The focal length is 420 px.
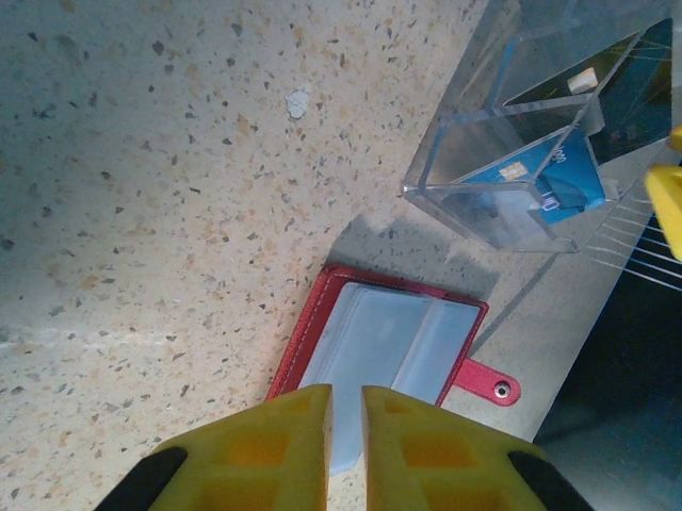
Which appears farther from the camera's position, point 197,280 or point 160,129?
point 197,280

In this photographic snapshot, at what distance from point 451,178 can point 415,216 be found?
24 millimetres

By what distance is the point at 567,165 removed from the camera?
6.46 inches

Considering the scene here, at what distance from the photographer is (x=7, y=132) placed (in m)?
0.08

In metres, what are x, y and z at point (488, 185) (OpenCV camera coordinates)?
(0.056, -0.026, 0.158)

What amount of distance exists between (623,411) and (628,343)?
0.337ft

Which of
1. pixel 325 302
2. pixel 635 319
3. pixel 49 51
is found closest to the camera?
pixel 49 51

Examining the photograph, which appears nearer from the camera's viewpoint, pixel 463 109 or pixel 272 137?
pixel 272 137

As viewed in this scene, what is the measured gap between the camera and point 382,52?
0.433ft

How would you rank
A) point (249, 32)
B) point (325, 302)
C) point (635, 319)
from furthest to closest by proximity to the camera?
point (635, 319)
point (325, 302)
point (249, 32)

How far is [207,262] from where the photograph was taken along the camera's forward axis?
0.12 meters

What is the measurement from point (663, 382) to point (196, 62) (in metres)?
0.75

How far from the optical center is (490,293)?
0.907 ft

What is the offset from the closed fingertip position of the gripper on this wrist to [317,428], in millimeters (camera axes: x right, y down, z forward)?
(-5, -5, -24)

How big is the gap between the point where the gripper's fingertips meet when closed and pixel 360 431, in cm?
12.1

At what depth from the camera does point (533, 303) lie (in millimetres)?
357

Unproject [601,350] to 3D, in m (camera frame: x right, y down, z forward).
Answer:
(0.411, 0.151, 0.648)

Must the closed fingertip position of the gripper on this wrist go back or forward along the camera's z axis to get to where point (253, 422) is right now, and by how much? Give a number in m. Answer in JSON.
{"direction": "back", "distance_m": 0.022}

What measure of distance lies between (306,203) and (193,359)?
6.0 centimetres

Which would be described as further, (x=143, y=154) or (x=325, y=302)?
(x=325, y=302)

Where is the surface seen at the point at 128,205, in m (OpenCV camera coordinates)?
(-0.050, -0.012, 0.097)

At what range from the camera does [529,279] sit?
32.2 centimetres

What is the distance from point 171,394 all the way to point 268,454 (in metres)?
0.07

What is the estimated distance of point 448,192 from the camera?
0.540ft

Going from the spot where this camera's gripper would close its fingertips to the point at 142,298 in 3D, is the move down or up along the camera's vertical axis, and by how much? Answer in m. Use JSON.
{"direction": "up", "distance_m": 0.023}

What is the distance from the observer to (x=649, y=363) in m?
0.61

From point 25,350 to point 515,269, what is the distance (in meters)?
0.28
